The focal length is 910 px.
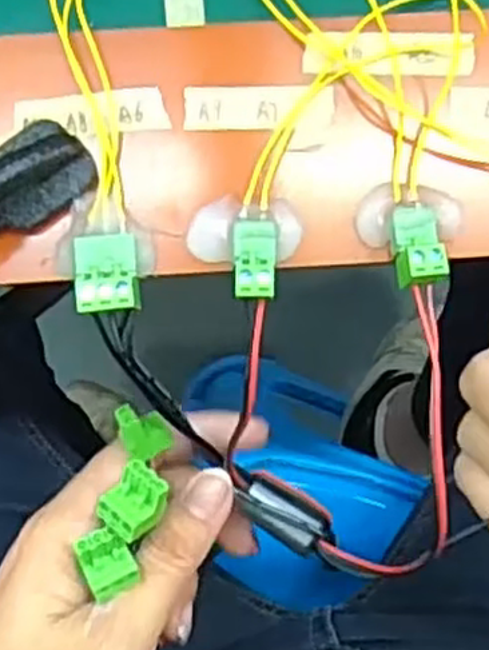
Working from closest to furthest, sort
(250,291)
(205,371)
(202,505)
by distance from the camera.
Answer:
(250,291)
(202,505)
(205,371)

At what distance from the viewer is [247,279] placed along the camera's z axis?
0.25 m

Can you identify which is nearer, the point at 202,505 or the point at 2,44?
the point at 2,44

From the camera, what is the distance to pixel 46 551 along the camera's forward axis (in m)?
0.29

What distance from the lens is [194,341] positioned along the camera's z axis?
106.8 centimetres

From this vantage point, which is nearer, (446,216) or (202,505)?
(446,216)

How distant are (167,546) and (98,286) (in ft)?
0.32

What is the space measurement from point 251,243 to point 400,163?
1.96 inches

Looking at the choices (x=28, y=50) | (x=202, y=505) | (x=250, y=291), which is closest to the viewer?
(x=250, y=291)

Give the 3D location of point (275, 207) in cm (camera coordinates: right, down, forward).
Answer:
(0.9, -3.4, 26.3)

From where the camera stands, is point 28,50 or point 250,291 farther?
point 28,50

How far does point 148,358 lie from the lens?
1058 millimetres

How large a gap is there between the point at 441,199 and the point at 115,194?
3.72 inches

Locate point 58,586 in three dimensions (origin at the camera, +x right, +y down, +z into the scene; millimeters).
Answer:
(-59, 82, 288)

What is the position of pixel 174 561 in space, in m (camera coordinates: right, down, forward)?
(-0.023, 0.077, 0.296)

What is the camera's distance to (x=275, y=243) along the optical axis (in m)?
0.26

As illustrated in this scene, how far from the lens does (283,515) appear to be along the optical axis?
30.2 centimetres

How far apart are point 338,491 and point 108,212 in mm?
344

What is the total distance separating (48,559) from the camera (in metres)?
0.29

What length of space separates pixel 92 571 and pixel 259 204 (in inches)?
4.95

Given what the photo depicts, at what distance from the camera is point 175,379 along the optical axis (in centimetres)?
107.5

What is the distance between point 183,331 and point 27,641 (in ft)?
2.58

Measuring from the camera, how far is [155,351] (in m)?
1.06
